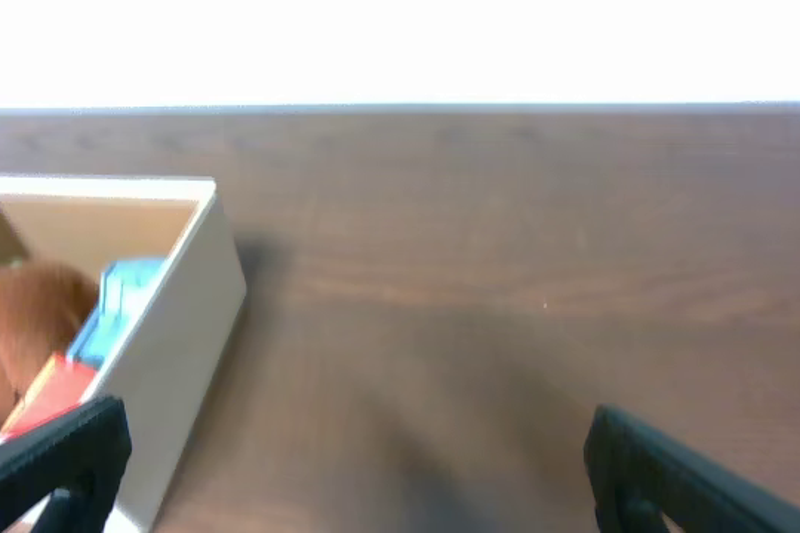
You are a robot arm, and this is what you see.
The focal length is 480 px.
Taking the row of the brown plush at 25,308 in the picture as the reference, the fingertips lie below it.
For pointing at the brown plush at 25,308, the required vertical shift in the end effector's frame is down.
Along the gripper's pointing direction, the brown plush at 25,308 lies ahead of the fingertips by 15.9 centimetres.
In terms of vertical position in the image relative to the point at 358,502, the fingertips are further up.
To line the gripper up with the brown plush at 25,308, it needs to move 18.2 centimetres left.
